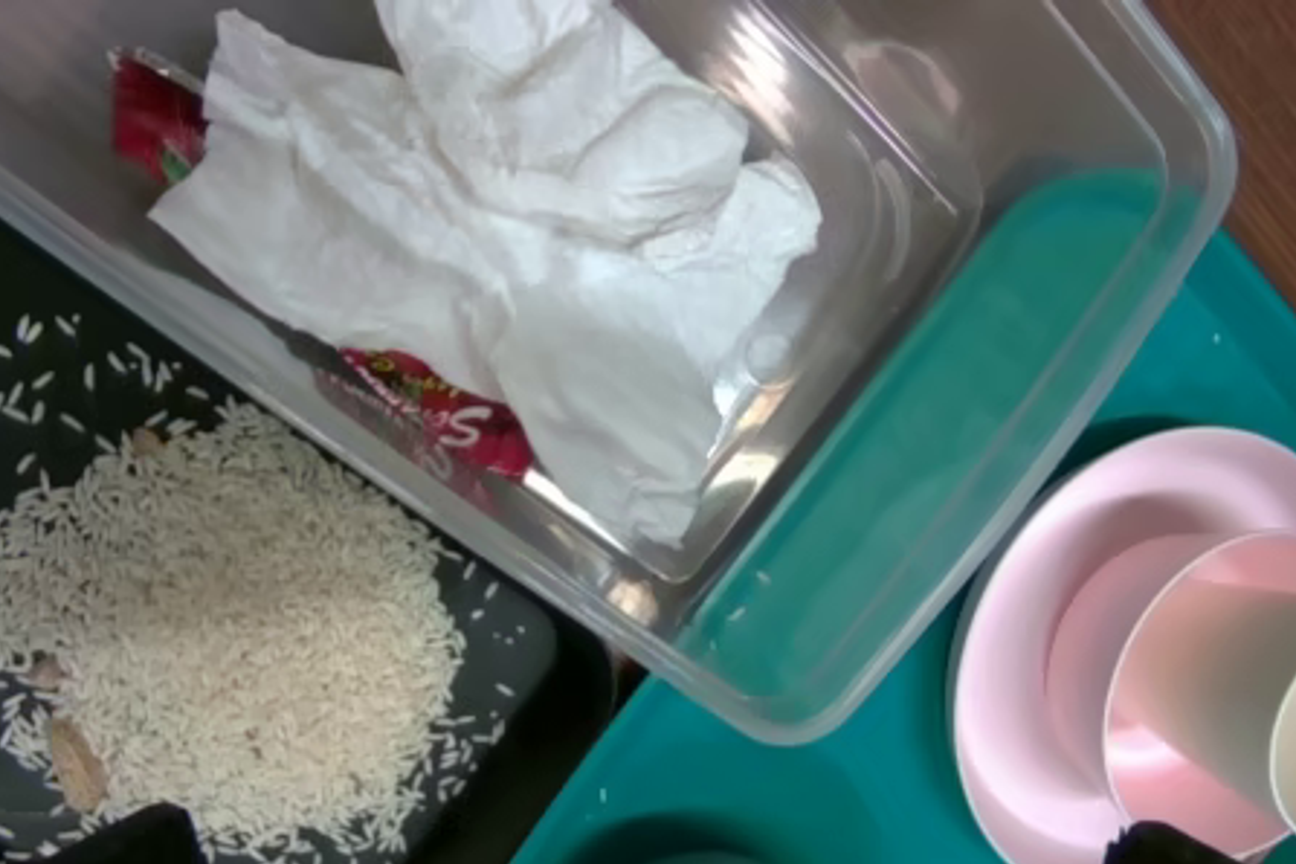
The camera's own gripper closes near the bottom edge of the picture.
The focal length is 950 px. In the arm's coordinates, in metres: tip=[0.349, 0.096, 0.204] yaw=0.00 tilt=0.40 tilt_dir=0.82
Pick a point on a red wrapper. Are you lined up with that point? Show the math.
Red wrapper: pixel (424, 407)
Going straight down, the gripper lands at: (508, 593)
Offset right in the picture ≈ -0.015 m
Offset up in the picture ≈ 0.037 m
Picture right, in the arm's axes = (cos(yaw), sin(yaw)) = (cos(0.00), sin(0.00)) = (1.000, 0.000)
Picture up, in the arm's axes = (-sin(yaw), cos(yaw)) = (0.000, 1.000)
Move = offset right · picture right + offset up · picture up = -0.015 · (1.000, 0.000) + 0.037 · (0.000, 1.000) = (-0.015, 0.037) m
Target = tip + move = (0.349, 0.096) + (-0.015, 0.037) = (0.334, 0.133) m
Distance to move = √((-0.015)² + 0.037²) = 0.040 m
Lined up (within 0.02 m)? 0.040 ≥ 0.02, so no
